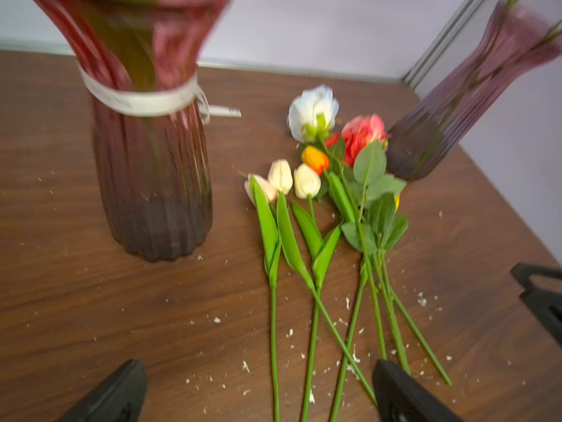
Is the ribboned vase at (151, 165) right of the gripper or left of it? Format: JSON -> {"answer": "left"}
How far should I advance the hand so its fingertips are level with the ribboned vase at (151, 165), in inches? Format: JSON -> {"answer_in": 4}
